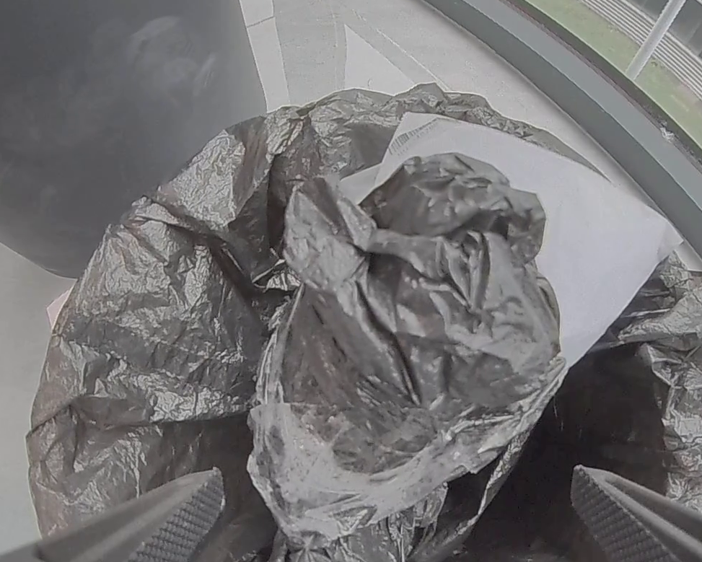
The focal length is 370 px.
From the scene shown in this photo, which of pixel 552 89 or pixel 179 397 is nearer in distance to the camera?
pixel 179 397

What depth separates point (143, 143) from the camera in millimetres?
225

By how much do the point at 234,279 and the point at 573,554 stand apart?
16.7 centimetres

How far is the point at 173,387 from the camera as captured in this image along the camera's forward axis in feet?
0.368

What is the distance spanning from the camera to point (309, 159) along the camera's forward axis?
0.385 ft

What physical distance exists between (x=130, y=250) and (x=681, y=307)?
183 millimetres

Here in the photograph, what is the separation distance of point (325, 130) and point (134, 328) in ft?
0.287

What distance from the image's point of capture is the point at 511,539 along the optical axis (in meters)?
0.140

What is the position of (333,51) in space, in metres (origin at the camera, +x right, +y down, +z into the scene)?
(-0.030, -0.326, 0.489)

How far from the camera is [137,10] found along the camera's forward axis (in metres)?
0.161

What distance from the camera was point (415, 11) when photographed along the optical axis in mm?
524

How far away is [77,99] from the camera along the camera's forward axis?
0.172 meters

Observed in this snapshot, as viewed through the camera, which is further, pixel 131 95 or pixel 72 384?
pixel 131 95

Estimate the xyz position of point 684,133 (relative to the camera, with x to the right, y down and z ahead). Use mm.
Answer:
(425, -195, 355)

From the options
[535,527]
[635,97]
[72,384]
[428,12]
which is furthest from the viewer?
[428,12]

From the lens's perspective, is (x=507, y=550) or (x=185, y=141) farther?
(x=185, y=141)

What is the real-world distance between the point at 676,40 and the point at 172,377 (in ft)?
1.884

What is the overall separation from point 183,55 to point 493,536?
31.7 cm

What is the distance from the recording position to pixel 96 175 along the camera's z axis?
0.719 ft

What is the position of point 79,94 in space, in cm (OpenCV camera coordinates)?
(-15.1, -10.2, 17.0)

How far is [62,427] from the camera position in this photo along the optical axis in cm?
9.4

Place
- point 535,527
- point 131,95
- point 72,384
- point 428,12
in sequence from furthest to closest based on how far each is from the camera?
1. point 428,12
2. point 131,95
3. point 535,527
4. point 72,384

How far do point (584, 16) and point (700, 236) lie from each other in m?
0.334
